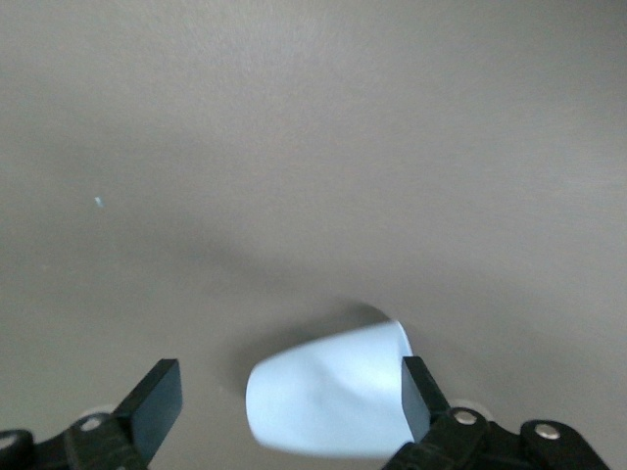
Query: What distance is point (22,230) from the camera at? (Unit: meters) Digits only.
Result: 0.303
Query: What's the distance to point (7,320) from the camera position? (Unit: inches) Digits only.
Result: 12.7
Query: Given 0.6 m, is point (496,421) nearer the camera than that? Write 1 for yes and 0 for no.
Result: 1
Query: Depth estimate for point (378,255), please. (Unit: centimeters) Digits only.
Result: 26.6
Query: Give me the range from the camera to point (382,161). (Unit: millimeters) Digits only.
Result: 253
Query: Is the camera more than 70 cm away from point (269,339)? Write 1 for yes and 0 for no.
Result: 0
